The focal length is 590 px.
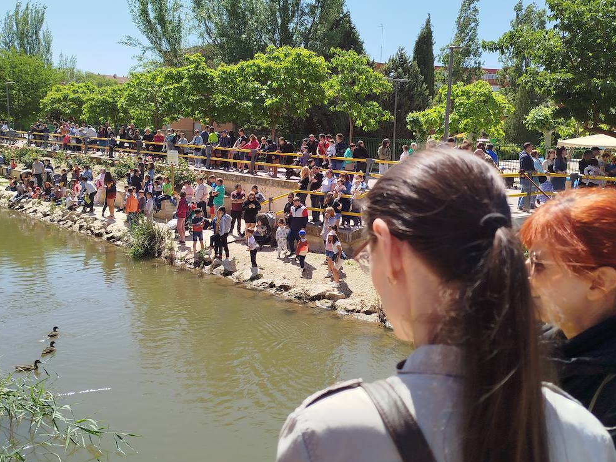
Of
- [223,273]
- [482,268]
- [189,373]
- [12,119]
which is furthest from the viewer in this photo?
[12,119]

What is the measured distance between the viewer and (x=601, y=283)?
4.55 ft

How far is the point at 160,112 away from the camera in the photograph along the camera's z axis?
30667 millimetres

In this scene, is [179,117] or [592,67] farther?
[179,117]

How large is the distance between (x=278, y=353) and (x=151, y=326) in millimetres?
2632

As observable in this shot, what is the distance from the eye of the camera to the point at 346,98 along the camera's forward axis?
26560mm

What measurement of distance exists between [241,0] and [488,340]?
35.6 metres

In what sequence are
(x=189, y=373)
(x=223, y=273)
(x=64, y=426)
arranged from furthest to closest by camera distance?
(x=223, y=273) > (x=189, y=373) > (x=64, y=426)

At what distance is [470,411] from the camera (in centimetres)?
83

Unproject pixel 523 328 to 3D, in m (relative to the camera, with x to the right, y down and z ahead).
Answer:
(0.32, 0.14, 0.87)

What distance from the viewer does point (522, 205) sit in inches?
527

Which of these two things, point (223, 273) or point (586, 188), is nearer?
point (586, 188)

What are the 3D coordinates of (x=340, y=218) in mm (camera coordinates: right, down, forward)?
(728, -279, 13229)

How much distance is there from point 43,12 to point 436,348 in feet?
230

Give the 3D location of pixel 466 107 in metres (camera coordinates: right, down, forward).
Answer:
(7.20, -5.61, 26.15)

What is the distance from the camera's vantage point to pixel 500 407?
33.4 inches

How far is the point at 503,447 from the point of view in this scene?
2.81 feet

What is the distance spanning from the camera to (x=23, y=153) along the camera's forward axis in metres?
32.1

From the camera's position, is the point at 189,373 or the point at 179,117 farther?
the point at 179,117

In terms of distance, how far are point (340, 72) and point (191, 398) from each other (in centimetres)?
2316

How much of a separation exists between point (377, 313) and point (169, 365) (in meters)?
4.02

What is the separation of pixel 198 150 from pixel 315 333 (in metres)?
15.0

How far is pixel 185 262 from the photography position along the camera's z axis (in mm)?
14809
